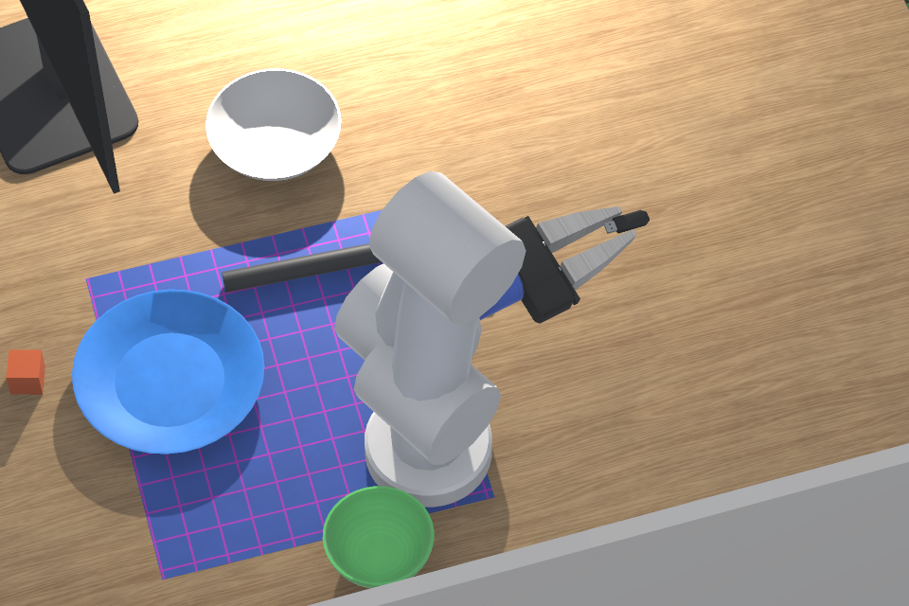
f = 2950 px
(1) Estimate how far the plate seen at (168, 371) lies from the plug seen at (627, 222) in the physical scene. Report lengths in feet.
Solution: ~1.8 ft
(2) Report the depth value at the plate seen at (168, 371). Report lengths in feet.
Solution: ~11.1 ft
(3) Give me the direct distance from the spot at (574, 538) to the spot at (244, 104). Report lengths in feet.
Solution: ~3.0 ft
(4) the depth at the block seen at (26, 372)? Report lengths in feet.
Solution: ~11.0 ft
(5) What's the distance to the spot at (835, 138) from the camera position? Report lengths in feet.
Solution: ~11.7 ft
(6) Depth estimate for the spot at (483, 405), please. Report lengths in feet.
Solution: ~10.5 ft
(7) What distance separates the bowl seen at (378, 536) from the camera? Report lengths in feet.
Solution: ~10.8 ft
